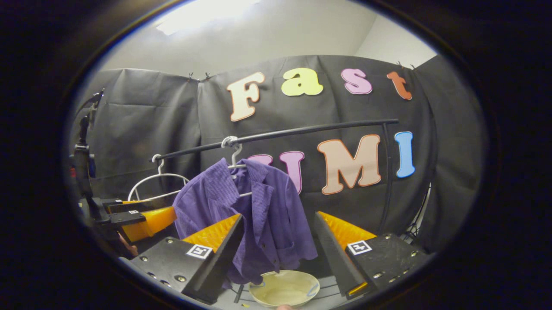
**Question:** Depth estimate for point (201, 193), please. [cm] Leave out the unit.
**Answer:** 30.1

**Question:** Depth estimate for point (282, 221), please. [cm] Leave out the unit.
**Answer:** 42.3

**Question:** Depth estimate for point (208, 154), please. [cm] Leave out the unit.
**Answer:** 75.2

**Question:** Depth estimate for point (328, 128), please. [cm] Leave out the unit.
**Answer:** 34.9

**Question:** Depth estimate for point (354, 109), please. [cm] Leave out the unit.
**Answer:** 62.4

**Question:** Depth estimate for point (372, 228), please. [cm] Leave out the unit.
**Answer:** 57.9

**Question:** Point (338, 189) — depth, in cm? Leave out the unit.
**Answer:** 63.5

